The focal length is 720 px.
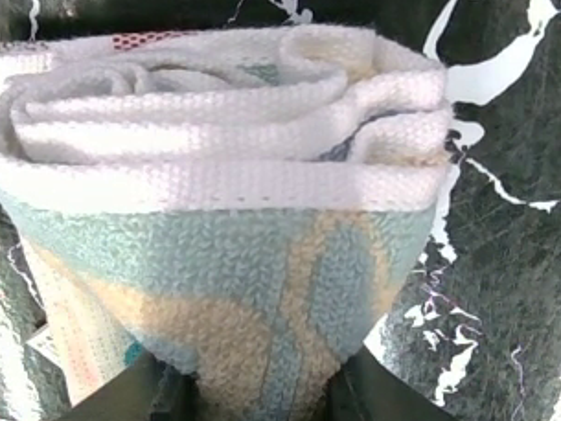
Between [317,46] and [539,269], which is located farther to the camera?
[539,269]

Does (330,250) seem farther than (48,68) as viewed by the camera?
No

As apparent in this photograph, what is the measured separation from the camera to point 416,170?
101 millimetres

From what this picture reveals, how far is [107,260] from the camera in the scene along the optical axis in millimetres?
98

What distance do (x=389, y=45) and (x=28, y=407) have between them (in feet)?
0.513

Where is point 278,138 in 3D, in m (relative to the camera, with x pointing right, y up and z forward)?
(0.000, 0.009, 0.096)

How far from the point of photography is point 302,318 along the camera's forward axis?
0.341 feet

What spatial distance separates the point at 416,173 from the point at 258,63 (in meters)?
0.033

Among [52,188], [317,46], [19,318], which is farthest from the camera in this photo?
[19,318]

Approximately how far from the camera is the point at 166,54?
118 mm

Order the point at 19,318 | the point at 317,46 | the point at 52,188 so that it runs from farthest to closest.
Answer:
the point at 19,318, the point at 317,46, the point at 52,188

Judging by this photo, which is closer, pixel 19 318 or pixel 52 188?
pixel 52 188

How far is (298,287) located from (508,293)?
0.275 ft

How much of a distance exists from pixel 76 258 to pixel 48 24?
0.195 ft

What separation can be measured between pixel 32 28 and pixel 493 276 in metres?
0.112

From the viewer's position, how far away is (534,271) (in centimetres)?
16.3

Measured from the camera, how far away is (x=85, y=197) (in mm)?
94

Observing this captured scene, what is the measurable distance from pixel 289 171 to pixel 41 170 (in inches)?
1.28

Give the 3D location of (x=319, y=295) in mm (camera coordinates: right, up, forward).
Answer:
(5, -12, 103)

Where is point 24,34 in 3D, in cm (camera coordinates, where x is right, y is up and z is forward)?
(-5.0, 3.4, 14.0)

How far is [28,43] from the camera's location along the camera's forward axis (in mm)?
133

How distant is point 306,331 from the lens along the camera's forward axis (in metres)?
0.105

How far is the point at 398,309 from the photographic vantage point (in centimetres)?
17.4
